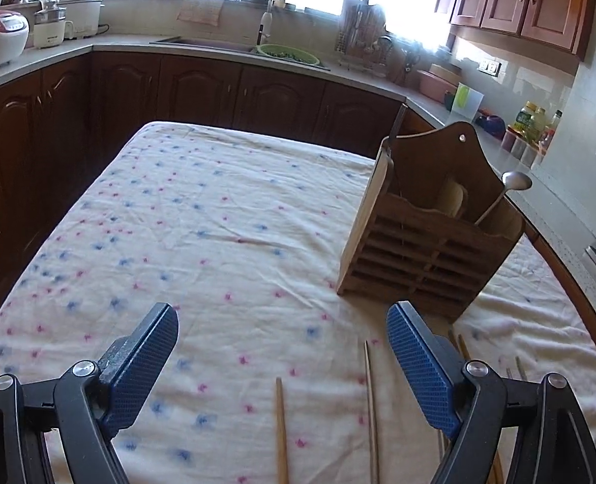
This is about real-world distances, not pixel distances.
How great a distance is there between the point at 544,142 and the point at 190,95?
146.2 cm

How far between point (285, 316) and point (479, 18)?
1.56 meters

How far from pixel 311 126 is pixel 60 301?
4.108ft

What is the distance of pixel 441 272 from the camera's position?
274mm

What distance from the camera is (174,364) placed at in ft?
0.67

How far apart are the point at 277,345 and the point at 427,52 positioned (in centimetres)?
194.2

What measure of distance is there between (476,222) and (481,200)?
2.4cm

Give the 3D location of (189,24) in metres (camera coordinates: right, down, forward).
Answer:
(-0.590, -1.210, 1.367)

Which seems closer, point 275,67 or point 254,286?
point 254,286

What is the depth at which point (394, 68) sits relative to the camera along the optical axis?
1482 millimetres

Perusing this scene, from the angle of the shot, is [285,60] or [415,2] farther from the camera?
[415,2]

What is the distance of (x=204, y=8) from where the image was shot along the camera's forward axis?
1.32 metres

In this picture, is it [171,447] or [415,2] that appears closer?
[171,447]

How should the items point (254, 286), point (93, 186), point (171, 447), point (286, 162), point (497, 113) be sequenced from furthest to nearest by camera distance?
point (497, 113)
point (286, 162)
point (93, 186)
point (254, 286)
point (171, 447)

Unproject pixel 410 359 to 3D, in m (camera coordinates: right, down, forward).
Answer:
(0.038, 0.040, 0.097)

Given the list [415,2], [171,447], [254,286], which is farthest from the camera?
[415,2]

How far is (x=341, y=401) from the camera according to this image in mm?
216

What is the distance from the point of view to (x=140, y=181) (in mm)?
364

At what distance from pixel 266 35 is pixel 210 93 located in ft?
1.71

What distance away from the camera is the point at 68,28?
952mm

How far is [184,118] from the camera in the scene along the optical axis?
1230 millimetres

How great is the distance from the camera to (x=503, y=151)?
0.95 metres

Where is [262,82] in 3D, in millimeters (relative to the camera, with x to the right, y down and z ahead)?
(-141, -652, 1162)
